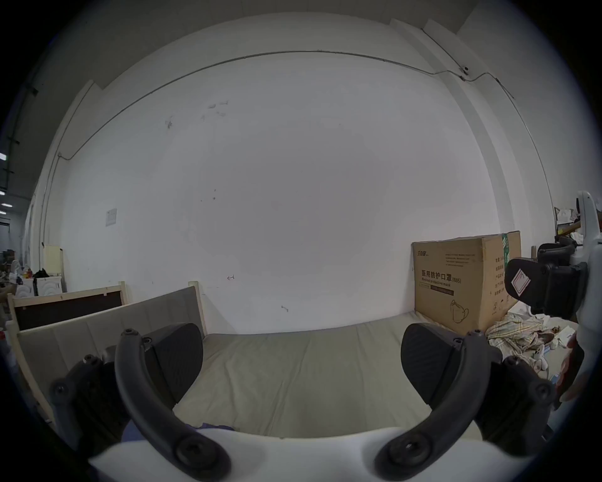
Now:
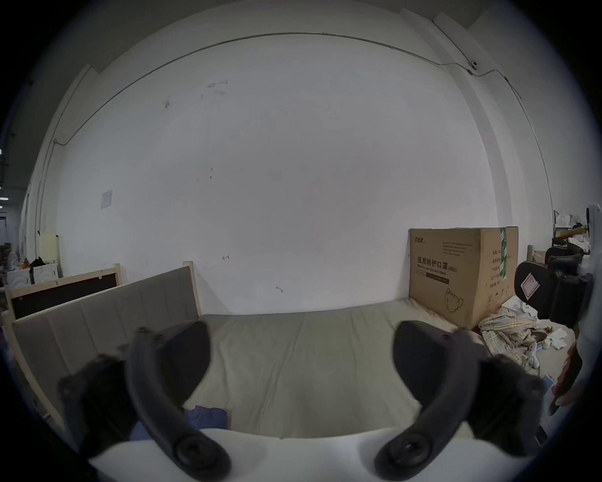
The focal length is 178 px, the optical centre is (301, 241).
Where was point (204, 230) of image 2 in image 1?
[209, 250]
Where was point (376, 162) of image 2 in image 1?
[376, 178]
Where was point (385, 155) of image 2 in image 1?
[385, 170]
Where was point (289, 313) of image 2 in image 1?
[295, 332]
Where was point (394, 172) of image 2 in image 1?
[394, 187]
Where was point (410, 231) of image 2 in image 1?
[413, 244]
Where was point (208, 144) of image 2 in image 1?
[211, 166]
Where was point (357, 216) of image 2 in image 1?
[360, 233]
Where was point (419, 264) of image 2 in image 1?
[424, 277]
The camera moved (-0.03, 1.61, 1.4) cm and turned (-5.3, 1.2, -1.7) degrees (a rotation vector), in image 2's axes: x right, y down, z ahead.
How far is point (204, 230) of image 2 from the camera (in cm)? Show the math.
In image 1: (209, 250)
Lens distortion: too large to triangulate
Depth ≈ 106.4 cm
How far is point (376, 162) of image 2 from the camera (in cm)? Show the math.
In image 1: (376, 178)
Lens distortion: too large to triangulate
Depth ≈ 108.4 cm
